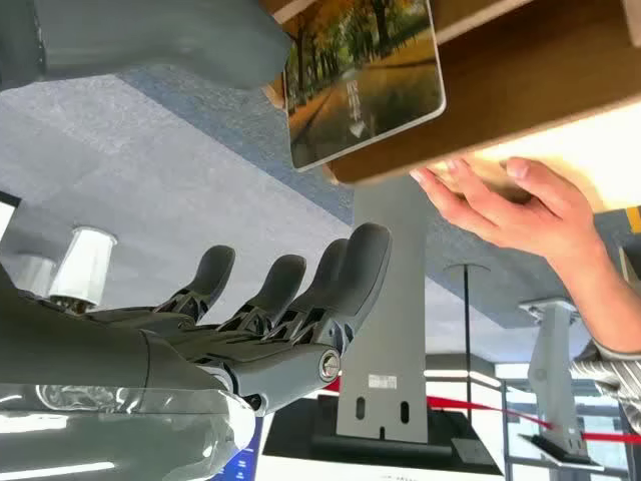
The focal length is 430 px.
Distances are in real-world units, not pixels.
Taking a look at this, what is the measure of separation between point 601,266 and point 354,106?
38.2 centimetres

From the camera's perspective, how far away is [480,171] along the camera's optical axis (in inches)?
14.94

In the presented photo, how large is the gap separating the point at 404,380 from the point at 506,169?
77.7cm

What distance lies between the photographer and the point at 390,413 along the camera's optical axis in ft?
3.231

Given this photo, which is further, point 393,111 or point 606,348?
point 606,348

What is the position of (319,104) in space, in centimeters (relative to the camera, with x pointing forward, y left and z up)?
(13.6, 0.0, 4.3)

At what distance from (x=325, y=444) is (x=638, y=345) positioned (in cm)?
68.3

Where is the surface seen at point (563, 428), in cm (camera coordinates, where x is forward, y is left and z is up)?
(248.1, -143.6, -111.1)

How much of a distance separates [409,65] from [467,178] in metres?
0.263

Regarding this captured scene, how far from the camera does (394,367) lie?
1.044m

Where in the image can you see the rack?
(547, 90)

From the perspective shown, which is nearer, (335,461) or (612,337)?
(612,337)

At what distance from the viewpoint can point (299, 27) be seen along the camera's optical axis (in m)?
0.143

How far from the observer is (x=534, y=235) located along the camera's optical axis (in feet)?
1.247

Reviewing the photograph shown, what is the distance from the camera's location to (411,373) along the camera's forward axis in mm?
1040

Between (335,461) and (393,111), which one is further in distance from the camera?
(335,461)

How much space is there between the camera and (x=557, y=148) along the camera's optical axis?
33.1 centimetres

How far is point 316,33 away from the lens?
0.453 ft

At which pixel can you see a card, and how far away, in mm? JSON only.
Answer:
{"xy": [361, 75], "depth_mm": 127}
